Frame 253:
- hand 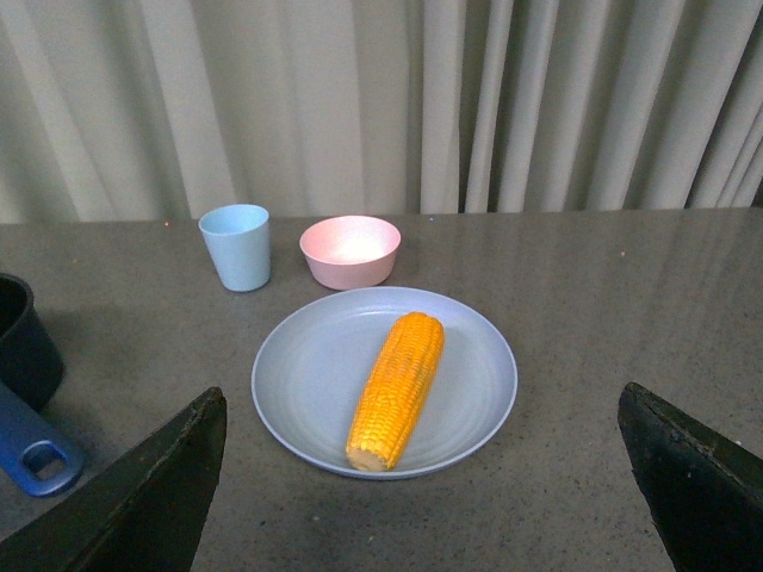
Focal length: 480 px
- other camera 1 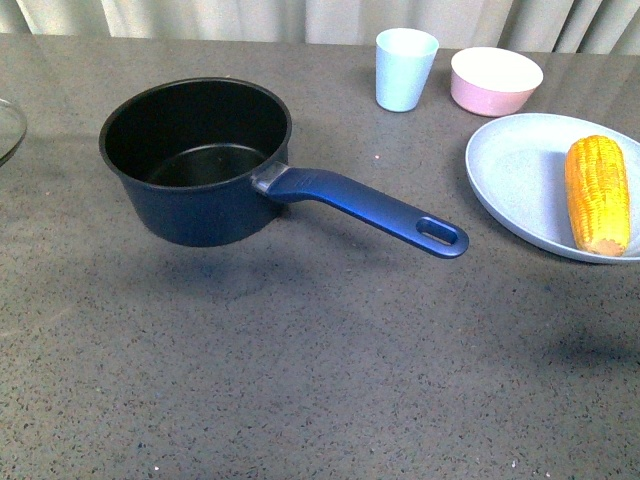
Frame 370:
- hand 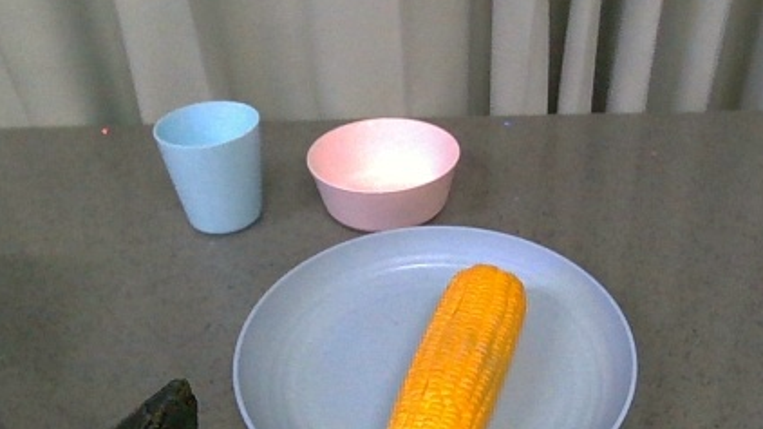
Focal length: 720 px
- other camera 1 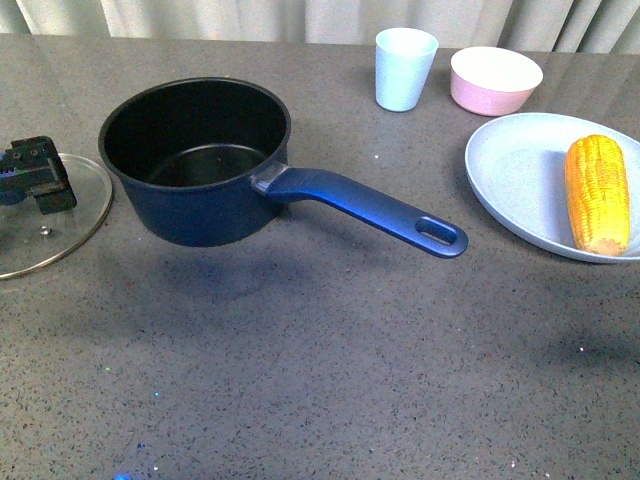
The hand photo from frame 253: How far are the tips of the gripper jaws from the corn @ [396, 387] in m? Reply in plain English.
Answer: About 0.26 m.
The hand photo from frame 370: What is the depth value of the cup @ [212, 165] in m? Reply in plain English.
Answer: Roughly 0.51 m.
